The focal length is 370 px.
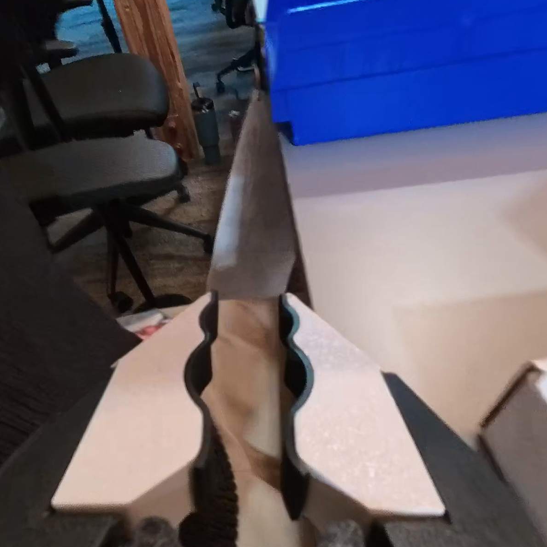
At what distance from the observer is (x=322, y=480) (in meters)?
0.063

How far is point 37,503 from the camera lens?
55 mm

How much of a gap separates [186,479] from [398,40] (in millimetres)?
341

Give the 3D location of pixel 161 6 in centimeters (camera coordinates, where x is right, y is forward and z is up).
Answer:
(-46.0, 162.9, 102.1)

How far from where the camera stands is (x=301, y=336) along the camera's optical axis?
0.105 metres

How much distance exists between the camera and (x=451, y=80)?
13.30 inches

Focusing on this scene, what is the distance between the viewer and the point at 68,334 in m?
0.207

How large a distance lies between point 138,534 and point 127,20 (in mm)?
1939

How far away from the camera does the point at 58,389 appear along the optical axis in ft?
0.593

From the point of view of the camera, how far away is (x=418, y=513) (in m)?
0.059

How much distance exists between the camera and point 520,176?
0.999ft

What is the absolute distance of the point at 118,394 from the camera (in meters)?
0.080

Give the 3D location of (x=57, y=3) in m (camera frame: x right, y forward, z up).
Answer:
(-0.157, 0.289, 0.186)

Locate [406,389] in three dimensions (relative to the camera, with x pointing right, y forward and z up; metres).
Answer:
(0.031, 0.087, -0.029)
